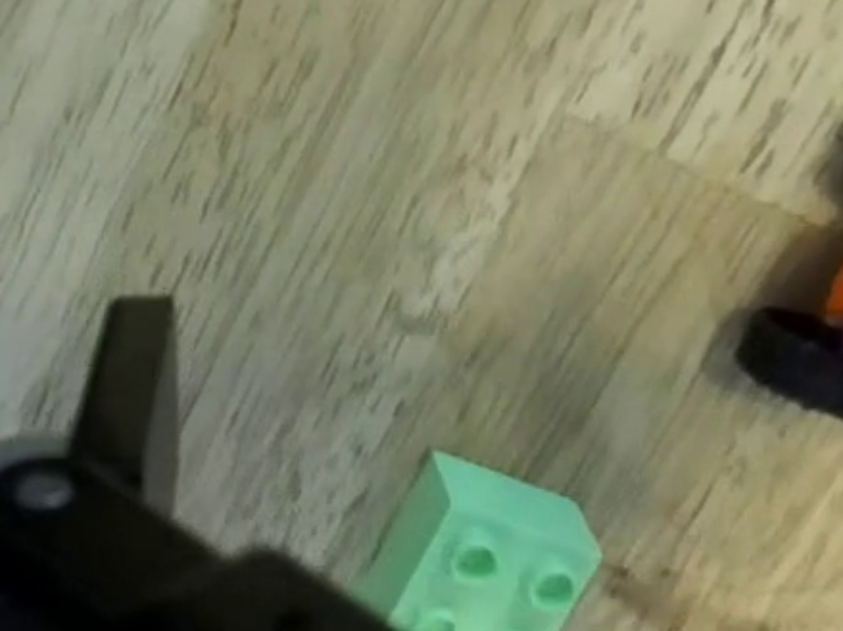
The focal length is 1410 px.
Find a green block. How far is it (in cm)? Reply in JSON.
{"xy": [486, 562], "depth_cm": 25.4}
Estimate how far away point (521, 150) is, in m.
0.251
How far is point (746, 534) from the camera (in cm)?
28.3
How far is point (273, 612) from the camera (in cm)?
9.2
